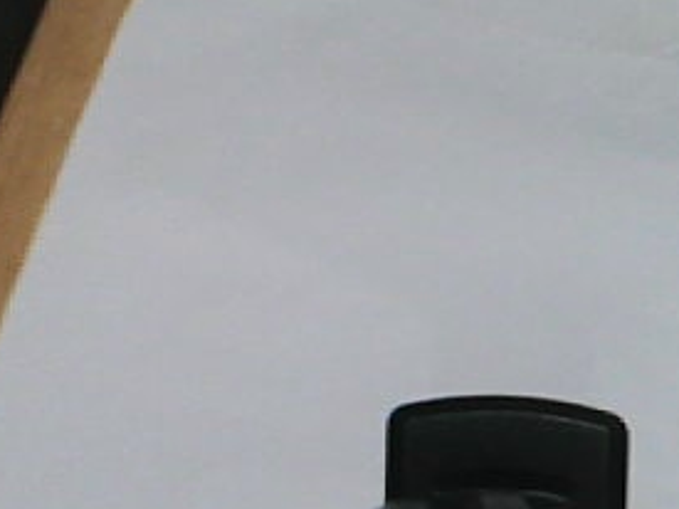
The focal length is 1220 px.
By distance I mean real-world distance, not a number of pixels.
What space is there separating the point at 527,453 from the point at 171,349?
123 mm

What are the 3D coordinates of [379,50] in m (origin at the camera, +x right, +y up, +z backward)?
(0.009, 0.048, -0.290)

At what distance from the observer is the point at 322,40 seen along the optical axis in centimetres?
29.4

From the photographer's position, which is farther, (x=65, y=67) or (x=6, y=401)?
(x=65, y=67)

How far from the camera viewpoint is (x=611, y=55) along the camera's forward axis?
27.8cm

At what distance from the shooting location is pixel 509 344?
0.834 feet

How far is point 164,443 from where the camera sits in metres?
0.259

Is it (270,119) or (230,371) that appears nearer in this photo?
(230,371)

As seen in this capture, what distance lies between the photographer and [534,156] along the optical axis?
0.271 meters

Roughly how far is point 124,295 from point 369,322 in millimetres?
55

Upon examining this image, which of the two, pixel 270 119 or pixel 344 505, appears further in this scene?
pixel 270 119

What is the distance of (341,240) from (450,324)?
0.032 m

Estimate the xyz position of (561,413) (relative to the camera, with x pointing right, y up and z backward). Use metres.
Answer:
(0.030, -0.022, -0.163)

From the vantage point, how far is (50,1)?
312 mm

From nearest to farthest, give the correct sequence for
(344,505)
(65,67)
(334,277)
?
(344,505) < (334,277) < (65,67)

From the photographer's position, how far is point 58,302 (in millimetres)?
276

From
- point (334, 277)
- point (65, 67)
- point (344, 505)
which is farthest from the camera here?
point (65, 67)

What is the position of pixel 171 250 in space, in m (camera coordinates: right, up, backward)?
(-0.037, 0.001, -0.277)

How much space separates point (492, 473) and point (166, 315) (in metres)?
0.126

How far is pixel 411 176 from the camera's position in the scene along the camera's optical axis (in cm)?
27.4

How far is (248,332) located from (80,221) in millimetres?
49

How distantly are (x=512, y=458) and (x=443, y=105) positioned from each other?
0.442ft

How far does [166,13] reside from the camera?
305 mm
